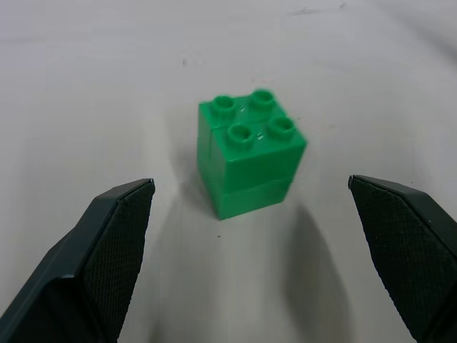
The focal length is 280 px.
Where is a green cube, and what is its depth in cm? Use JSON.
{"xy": [251, 146], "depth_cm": 9.9}
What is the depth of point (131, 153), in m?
0.14
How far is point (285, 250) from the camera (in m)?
0.12
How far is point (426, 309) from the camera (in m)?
0.06
